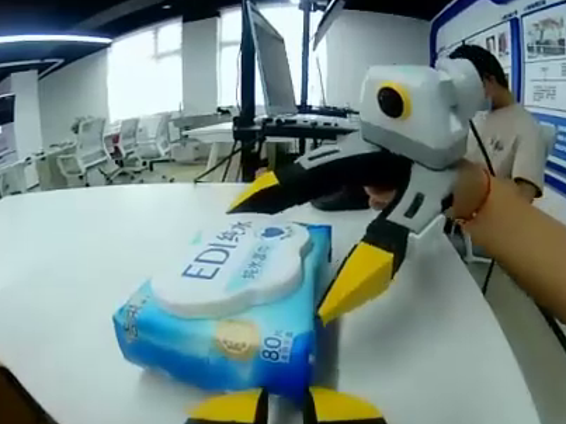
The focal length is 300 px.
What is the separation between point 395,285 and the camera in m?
0.229

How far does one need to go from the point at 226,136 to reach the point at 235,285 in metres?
1.849

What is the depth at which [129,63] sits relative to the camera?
13.138 ft

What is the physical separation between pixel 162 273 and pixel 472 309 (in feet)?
0.744

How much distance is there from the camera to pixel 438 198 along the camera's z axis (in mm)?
169

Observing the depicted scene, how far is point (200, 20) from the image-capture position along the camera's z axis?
3738 millimetres

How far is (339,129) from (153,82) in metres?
4.623

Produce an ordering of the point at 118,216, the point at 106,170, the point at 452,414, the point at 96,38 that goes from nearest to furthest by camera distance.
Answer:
1. the point at 452,414
2. the point at 118,216
3. the point at 106,170
4. the point at 96,38

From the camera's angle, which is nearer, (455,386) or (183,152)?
(455,386)

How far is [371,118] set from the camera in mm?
202

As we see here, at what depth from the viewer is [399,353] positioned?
158mm

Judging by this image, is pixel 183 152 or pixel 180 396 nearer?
pixel 180 396

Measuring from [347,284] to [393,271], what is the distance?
2.9cm

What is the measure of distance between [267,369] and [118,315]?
79mm

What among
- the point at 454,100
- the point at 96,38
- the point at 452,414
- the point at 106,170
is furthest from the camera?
the point at 96,38

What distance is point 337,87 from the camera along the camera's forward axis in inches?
150.60

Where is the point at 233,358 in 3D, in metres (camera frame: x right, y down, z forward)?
(-0.021, 0.061, 0.111)

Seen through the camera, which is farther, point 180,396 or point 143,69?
point 143,69

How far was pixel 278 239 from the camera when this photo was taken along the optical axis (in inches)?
6.55

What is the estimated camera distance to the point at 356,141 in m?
0.229

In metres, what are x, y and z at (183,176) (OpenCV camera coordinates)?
(-1.186, -0.456, 3.403)

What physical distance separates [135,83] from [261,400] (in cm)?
518.4

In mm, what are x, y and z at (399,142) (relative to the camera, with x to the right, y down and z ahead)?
(81, -51, 194)
